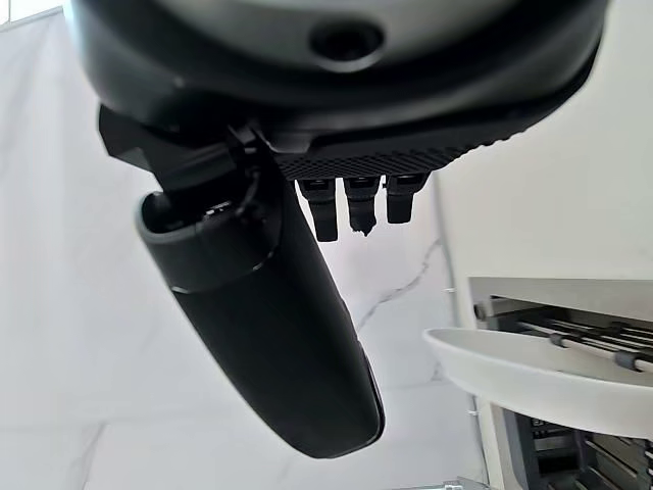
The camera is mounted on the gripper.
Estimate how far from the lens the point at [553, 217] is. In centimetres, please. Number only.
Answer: 25.5
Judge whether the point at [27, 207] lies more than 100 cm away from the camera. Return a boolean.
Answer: False
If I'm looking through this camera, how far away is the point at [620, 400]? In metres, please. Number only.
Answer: 0.159
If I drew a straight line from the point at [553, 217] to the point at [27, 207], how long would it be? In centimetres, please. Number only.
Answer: 89.8
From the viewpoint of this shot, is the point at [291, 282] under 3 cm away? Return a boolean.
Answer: False
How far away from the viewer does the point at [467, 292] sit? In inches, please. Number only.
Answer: 20.5
